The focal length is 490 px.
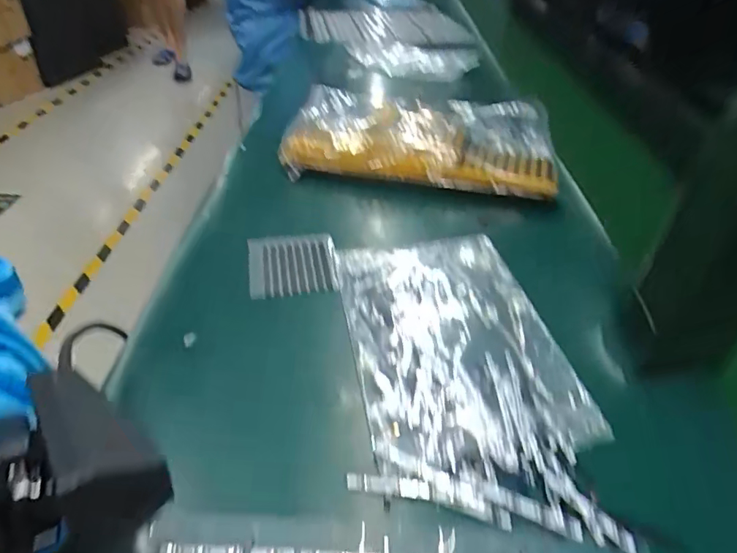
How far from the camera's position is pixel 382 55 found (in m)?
0.824

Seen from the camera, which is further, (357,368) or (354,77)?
(354,77)

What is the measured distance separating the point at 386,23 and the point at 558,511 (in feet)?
3.547

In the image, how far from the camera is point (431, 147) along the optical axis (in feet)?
1.515

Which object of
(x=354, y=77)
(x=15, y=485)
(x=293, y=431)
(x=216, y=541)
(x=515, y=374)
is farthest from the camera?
(x=354, y=77)

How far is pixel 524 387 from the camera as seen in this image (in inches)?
11.54

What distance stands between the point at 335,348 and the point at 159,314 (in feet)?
0.423

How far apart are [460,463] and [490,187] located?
274 mm

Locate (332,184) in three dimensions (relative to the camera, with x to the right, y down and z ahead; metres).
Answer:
(-0.036, -0.091, 0.484)

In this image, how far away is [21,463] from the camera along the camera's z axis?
0.139 meters

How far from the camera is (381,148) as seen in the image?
45.8 centimetres

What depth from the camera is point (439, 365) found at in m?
0.299

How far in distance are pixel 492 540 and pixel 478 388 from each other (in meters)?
0.083

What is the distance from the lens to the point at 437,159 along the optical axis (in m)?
0.457

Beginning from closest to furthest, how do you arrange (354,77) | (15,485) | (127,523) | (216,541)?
(15,485)
(127,523)
(216,541)
(354,77)

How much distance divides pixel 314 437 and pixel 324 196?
0.895 feet

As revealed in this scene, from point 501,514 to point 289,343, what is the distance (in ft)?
0.525

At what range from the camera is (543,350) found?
312 millimetres

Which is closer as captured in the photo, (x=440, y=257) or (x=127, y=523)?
(x=127, y=523)

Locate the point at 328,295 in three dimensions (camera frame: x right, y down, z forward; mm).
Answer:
(-29, 14, 356)

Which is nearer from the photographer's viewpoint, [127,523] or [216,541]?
[127,523]

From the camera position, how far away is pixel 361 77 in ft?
2.761

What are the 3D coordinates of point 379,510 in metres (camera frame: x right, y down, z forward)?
(0.005, 0.113, 0.235)
